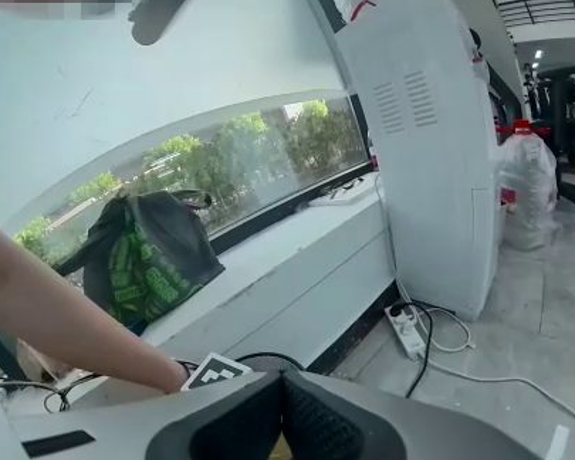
Prompt: Let me know the depth of the spot at (252, 90). (Unit: cm)
Response: Around 77.4 centimetres

Prompt: depth from camera for the spot at (127, 327)
(Unit: cm)
Response: Around 35.7 centimetres

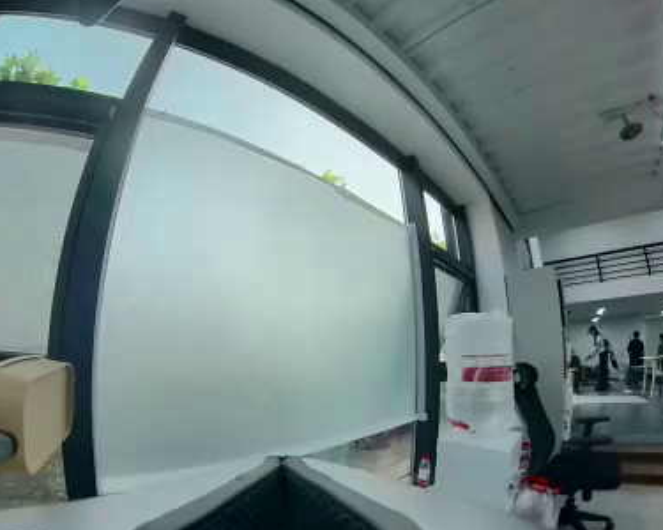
Prompt: Let me know the depth of the spot at (165, 299). (Unit: cm)
Response: Around 70.1 centimetres

Prompt: depth from camera for the spot at (230, 99)
(Unit: cm)
Response: Around 114.3 centimetres

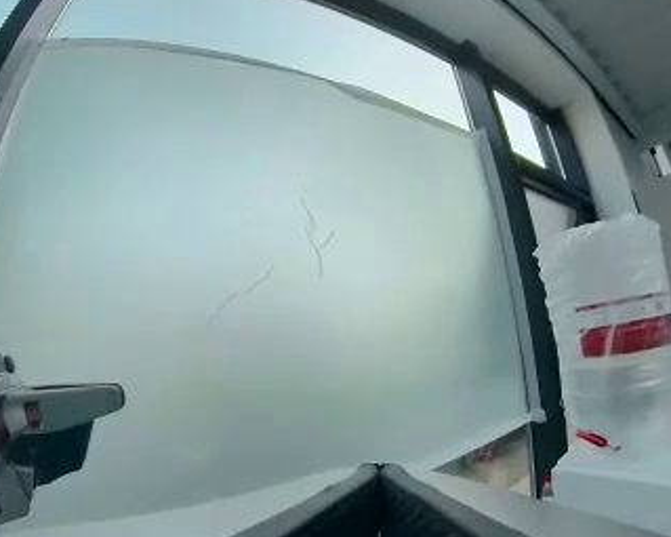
Prompt: Let me know the depth of the spot at (514, 445). (Unit: cm)
Response: Around 100.7 centimetres

Prompt: depth from camera for the spot at (585, 481)
(Unit: cm)
Response: Around 42.0 centimetres

